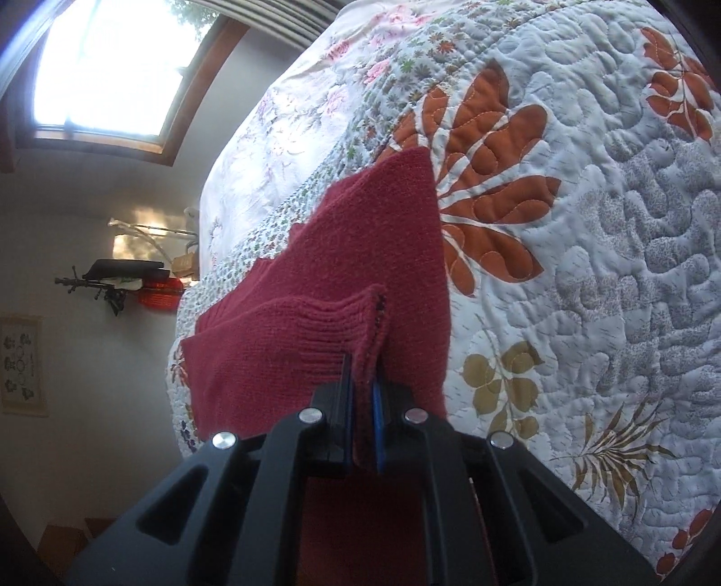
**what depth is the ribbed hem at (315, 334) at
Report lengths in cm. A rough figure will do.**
~14 centimeters.

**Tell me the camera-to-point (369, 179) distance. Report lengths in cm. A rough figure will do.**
~13 centimeters.

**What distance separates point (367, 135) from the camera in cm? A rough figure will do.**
~22 centimeters.

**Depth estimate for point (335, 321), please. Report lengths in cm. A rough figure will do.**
~13 centimeters.

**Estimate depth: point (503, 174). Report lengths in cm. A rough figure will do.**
~14 centimeters.

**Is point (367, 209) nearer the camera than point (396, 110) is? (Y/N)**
Y.

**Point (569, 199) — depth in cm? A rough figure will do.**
~11 centimeters.

